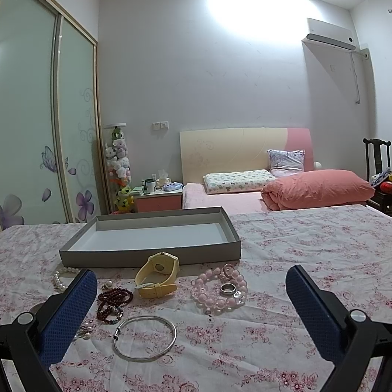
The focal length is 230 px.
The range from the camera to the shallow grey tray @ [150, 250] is 0.35 m.
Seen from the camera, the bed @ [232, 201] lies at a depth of 1.70 m.
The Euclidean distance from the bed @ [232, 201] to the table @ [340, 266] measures 1.40 m.
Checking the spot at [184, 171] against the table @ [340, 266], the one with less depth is the table @ [340, 266].
